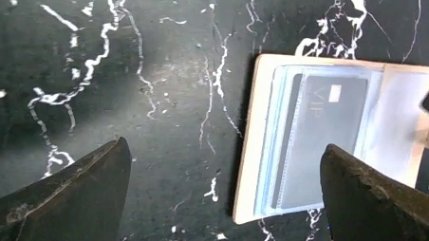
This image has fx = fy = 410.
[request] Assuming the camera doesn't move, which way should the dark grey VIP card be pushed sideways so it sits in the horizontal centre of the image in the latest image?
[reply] left
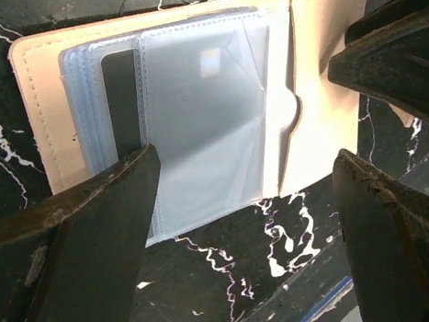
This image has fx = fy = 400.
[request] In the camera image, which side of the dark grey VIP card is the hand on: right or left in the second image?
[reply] right
